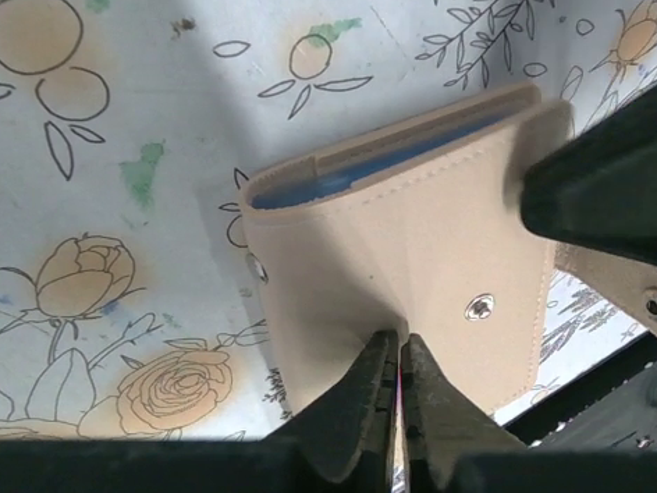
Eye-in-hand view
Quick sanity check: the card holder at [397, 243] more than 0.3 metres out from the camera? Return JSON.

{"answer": false}

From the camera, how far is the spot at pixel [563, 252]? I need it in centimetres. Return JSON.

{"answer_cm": 16.3}

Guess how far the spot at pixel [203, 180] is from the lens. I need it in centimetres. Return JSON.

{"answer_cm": 11.5}

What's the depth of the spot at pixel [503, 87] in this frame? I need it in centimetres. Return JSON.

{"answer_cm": 13.4}

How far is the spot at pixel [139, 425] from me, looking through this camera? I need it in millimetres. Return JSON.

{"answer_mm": 144}

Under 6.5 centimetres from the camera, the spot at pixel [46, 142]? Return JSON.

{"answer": false}

